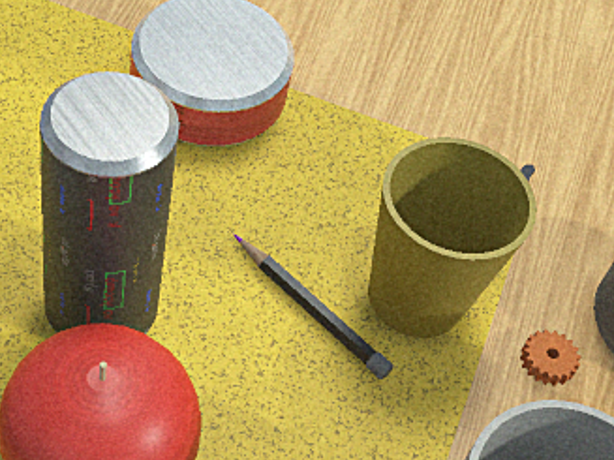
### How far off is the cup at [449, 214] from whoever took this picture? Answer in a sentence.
That's 58.0 cm.

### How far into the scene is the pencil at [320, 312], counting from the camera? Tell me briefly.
About 56.8 cm from the camera.

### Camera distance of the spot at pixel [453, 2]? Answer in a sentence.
It's roughly 72.9 cm from the lens.

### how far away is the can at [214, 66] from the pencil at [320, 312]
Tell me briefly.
Best guess: 14.1 cm.

